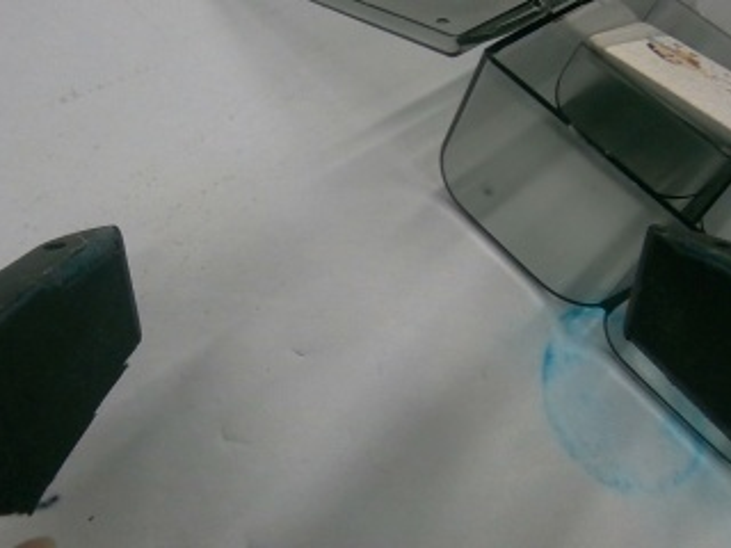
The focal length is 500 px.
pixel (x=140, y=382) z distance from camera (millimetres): 106
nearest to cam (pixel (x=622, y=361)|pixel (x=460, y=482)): pixel (x=460, y=482)
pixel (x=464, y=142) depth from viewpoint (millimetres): 130
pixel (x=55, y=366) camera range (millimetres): 62
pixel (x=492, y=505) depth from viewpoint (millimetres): 109
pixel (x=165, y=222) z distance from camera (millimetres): 124
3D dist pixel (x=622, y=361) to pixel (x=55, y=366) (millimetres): 131
